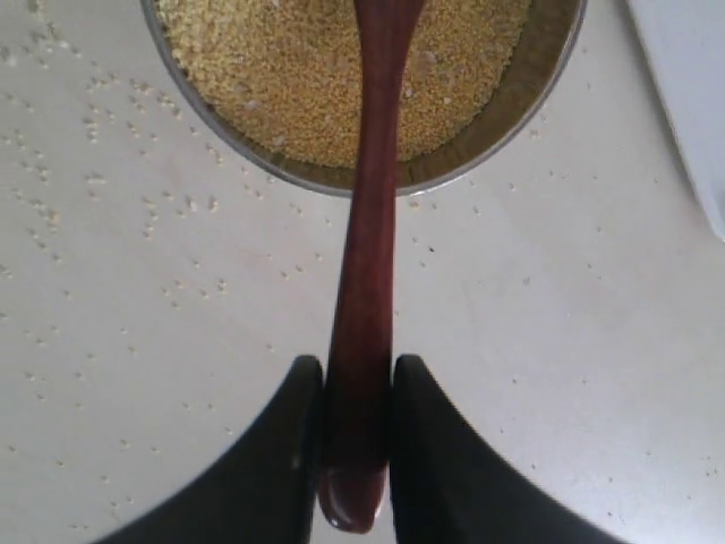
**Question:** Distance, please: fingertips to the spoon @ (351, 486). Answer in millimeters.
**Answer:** around 20 millimeters

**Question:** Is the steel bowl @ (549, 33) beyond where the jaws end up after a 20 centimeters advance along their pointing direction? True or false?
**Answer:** false

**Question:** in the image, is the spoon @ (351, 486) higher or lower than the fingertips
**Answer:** lower

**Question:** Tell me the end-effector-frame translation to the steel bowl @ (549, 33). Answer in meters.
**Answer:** right 0.066 meters / up 0.074 meters / forward 0.104 meters

